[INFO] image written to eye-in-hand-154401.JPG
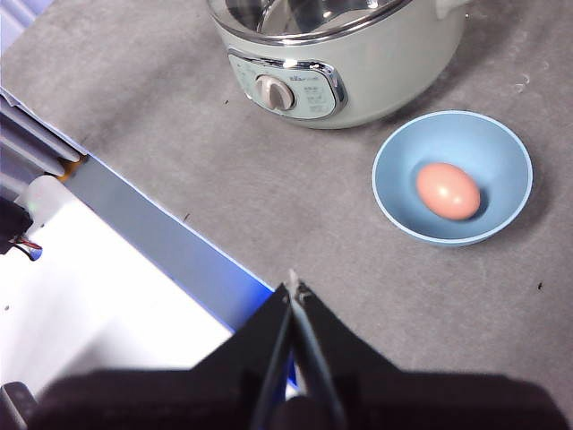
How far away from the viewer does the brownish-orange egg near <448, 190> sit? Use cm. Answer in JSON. {"result_cm": 34.0}
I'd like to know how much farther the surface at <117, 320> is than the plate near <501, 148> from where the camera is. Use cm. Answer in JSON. {"result_cm": 9.8}
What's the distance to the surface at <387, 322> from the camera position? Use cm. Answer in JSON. {"result_cm": 34.5}
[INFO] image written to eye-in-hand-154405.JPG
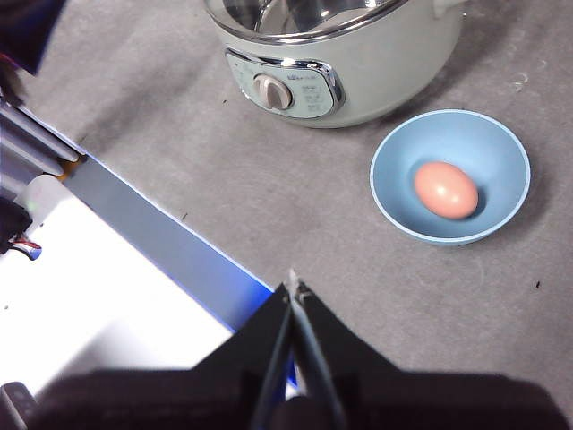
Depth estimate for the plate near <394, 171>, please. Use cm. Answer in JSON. {"result_cm": 36.8}
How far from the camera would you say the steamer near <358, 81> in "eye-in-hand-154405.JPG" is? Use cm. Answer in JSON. {"result_cm": 35.2}
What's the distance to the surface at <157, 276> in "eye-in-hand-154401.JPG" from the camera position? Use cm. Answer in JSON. {"result_cm": 44.1}
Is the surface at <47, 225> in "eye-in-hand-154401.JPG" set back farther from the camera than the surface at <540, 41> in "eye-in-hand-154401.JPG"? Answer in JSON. {"result": true}
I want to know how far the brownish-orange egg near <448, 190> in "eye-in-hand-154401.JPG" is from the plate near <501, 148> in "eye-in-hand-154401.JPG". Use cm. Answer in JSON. {"result_cm": 5.5}
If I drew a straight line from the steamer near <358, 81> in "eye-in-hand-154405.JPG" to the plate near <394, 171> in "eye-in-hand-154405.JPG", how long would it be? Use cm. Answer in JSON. {"result_cm": 8.6}
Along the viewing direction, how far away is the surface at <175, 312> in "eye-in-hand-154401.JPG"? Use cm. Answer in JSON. {"result_cm": 41.8}
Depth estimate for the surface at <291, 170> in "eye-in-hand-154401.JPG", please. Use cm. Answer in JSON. {"result_cm": 43.7}
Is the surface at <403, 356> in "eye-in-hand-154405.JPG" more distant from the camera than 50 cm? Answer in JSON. {"result": false}
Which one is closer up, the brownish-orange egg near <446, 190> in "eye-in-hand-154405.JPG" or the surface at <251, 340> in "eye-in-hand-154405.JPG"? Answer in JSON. {"result": "surface at <251, 340> in \"eye-in-hand-154405.JPG\""}
